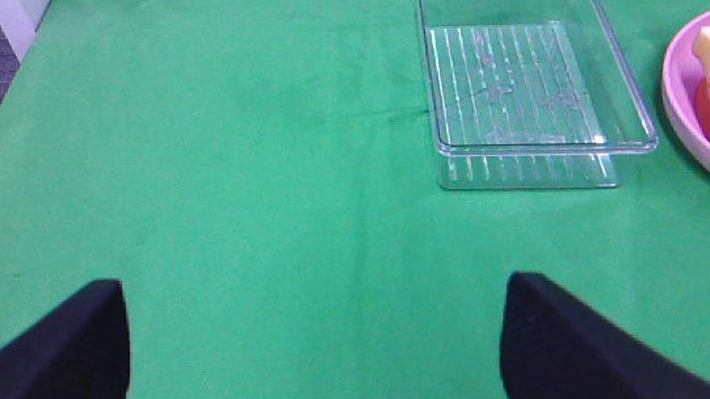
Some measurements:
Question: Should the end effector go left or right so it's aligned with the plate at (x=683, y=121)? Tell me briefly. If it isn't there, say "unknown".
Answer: Right!

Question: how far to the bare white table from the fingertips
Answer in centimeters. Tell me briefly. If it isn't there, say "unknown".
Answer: unknown

